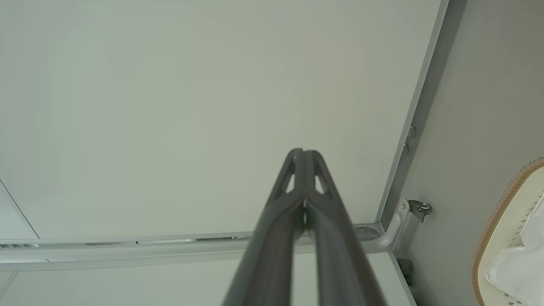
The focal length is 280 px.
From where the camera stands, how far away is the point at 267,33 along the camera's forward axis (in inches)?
25.28

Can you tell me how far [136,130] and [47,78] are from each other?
0.685 feet

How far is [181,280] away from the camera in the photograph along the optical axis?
0.852m

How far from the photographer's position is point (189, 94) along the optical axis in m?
0.703

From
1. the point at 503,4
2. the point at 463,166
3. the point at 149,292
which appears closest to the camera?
the point at 503,4

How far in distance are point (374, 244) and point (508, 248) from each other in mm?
545

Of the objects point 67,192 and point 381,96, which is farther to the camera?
point 67,192

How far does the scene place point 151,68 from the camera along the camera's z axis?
65.8cm

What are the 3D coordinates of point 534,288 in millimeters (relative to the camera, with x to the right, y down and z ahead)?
(418, 218, 394)

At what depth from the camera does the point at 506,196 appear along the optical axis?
1.183 ft

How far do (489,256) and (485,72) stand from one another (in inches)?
16.03

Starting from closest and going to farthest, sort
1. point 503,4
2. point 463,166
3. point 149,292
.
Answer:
point 503,4 < point 463,166 < point 149,292

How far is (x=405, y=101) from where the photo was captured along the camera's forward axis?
0.752 metres

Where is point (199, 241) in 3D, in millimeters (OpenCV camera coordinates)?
(-254, 309, 1002)

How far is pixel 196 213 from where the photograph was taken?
3.074ft

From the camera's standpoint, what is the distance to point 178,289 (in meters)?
0.829

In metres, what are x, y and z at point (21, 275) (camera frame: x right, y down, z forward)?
(-0.753, 0.367, 0.860)

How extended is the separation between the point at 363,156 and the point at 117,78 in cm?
69.3

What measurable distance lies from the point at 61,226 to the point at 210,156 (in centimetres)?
55.4

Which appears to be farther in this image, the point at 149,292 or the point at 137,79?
the point at 149,292

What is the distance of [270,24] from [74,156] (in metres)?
0.615

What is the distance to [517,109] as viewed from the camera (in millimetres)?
504

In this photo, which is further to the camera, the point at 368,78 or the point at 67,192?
the point at 67,192
